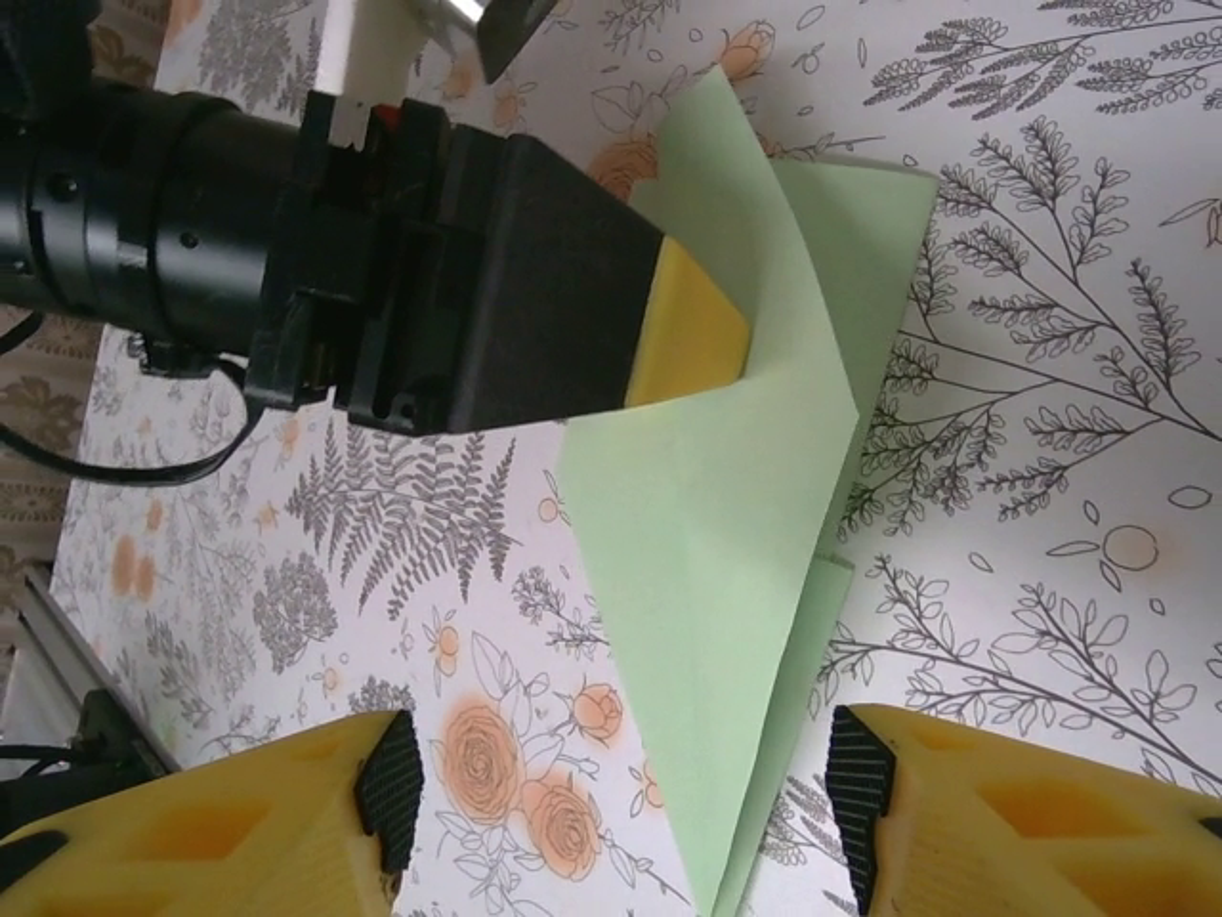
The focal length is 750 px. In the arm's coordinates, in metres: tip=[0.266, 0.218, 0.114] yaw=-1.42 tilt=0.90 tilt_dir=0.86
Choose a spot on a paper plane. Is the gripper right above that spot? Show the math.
Paper plane: pixel (745, 516)
Going straight down, the gripper lands at: (904, 678)
Error right in the picture ≈ -0.031 m
Error up in the picture ≈ 0.039 m
Picture right, in the arm's axes = (cos(yaw), sin(yaw)) = (cos(-1.42), sin(-1.42)) = (0.150, -0.989)
Picture up, in the arm's axes = (-sin(yaw), cos(yaw)) = (0.989, 0.150)
Move = error right × picture right + error up × picture up = -0.031 × (0.150, -0.989) + 0.039 × (0.989, 0.150) = (0.034, 0.037) m
Target = tip + move = (0.266, 0.218) + (0.034, 0.037) = (0.300, 0.255) m
Distance to move = √(0.034² + 0.037²) = 0.050 m
Lined up (within 0.02 m)? 0.050 ≥ 0.02, so no
